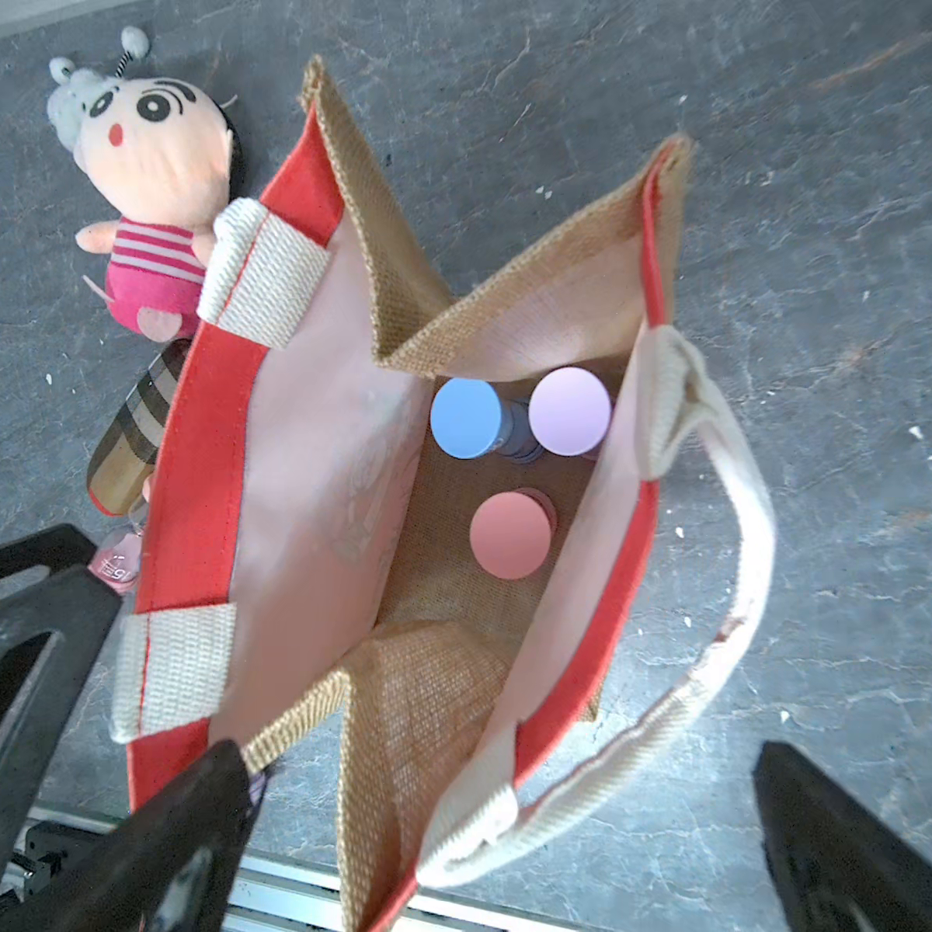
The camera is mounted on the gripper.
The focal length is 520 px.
offset to the white handle, gripper frame (cm; positive means right and down and forward) = [0, 7, 3]
forward reach from the jaw tips to the blue cap (cm) = 20
fingertips → the canvas bag at 408,635 (cm) = 13
the blue cap left or right of hand = left
